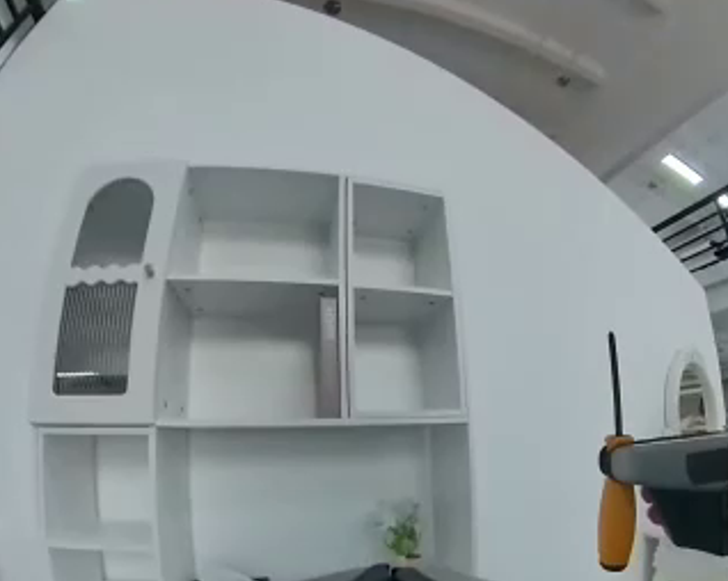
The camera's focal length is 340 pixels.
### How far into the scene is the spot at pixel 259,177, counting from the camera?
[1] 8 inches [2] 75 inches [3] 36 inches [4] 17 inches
[3] 36 inches

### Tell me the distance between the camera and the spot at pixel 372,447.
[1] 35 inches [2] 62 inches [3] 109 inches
[1] 35 inches

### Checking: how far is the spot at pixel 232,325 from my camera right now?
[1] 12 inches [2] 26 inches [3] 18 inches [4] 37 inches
[4] 37 inches

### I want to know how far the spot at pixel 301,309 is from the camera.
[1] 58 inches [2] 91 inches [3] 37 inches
[3] 37 inches

